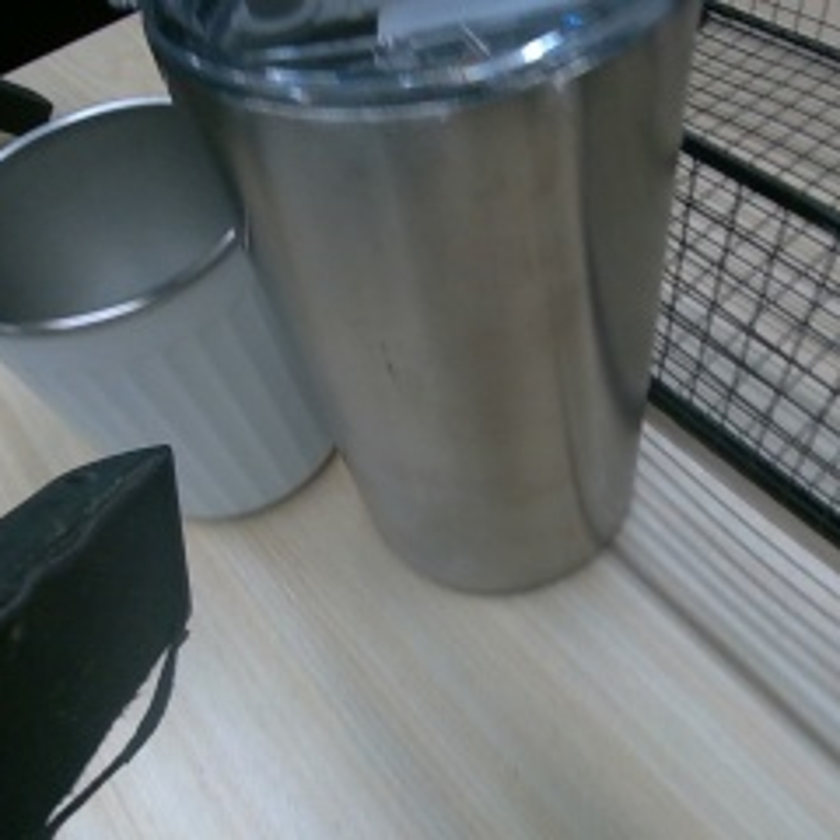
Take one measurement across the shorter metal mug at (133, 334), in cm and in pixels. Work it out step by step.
Real span ~ 12.2 cm
Edge pixels: (24, 139), (236, 517)
Apparent span = sqrt((236 - 24)**2 + (517 - 139)**2) = 433 px
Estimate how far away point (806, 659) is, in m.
0.208
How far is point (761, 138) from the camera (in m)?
0.329
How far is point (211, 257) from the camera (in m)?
0.171
